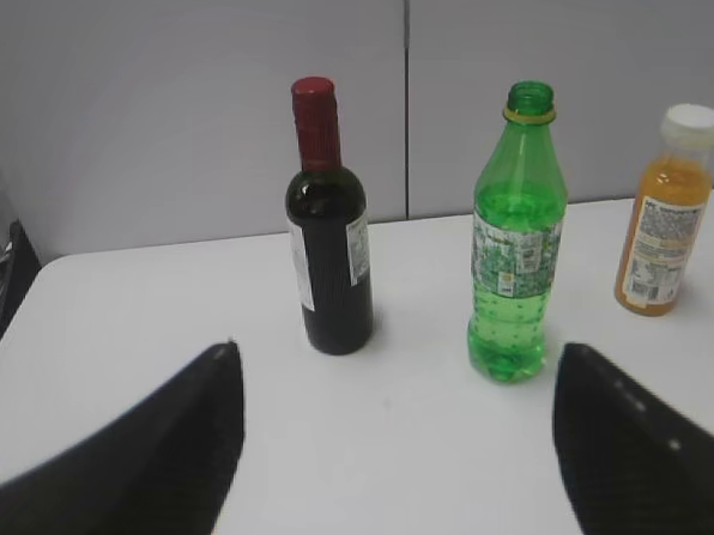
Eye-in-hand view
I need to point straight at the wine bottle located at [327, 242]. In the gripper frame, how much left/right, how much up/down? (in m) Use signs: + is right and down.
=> (-0.046, 0.081)
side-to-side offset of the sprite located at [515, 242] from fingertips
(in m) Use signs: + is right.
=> 0.076
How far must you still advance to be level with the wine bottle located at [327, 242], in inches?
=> 11.2
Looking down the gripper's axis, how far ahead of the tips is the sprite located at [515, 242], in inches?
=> 9.3
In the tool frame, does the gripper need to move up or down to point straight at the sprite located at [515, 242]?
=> down
